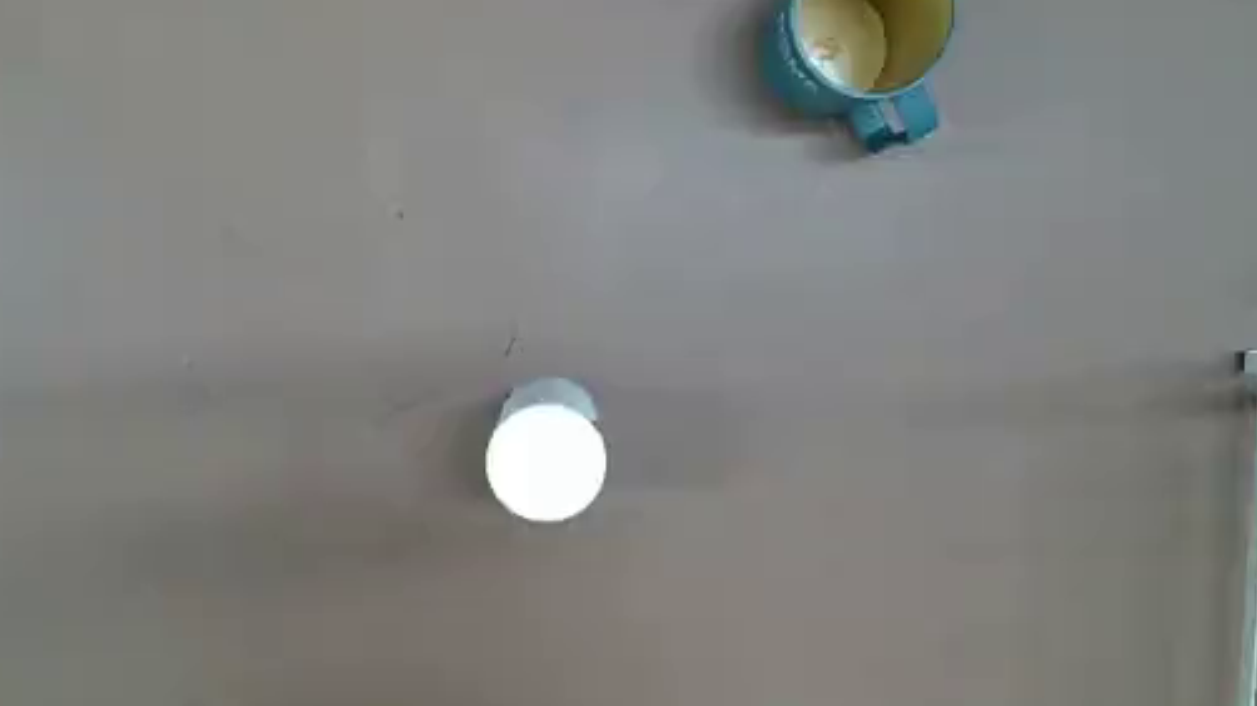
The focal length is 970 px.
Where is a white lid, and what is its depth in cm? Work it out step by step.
Pixel: (549, 451)
Opposite edges: (487, 463), (604, 463)
Size in pixels = 604 - 487 = 117 px
True size: about 5.6 cm
Depth = focal length * true size / size in pixels = 970 * 5.6 / 117 = 46.4 cm
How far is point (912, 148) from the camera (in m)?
0.559
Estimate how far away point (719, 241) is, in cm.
56.6
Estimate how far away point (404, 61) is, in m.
0.553
